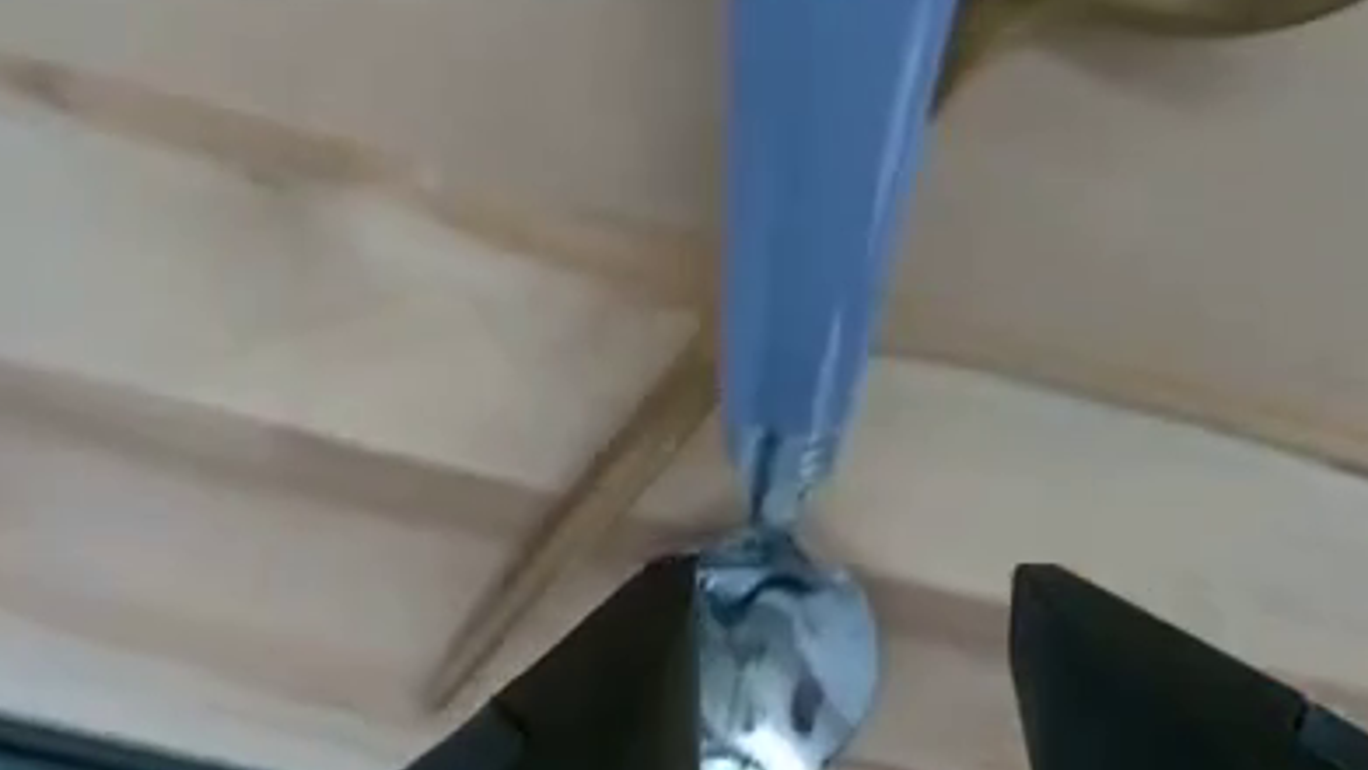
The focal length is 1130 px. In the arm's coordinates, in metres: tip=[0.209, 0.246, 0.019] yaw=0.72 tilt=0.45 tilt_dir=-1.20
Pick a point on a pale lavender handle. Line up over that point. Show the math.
Pale lavender handle: at (809, 306)
Where the gripper would land: (910, 414)
Gap right in the image: about -0.009 m
Gap up in the image: about 0.026 m
Image right, in the arm's axes = (cos(yaw), sin(yaw)) = (cos(0.72), sin(0.72)) = (0.752, 0.659)
Image up, in the arm's axes = (-sin(yaw), cos(yaw)) = (-0.659, 0.752)
Move = gap right * image right + gap up * image up = -0.009 * (0.752, 0.659) + 0.026 * (-0.659, 0.752) = (-0.024, 0.014) m
Target = tip + move = (0.209, 0.246) + (-0.024, 0.014) = (0.185, 0.260) m
Distance to move = sqrt((-0.024)^2 + 0.014^2) = 0.028 m
Lined up before moving (within 0.02 m)? 0.028 >= 0.02, so no
